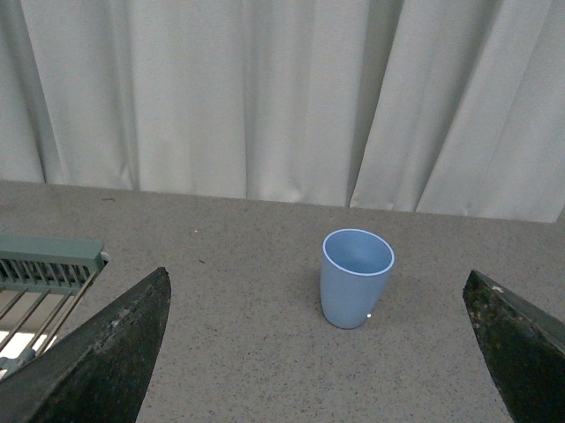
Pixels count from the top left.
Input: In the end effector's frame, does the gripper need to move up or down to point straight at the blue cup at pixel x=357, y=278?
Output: down
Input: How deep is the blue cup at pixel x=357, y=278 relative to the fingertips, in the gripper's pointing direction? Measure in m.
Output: 0.199
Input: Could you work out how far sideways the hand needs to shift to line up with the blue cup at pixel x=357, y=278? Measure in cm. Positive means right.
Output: 6.6
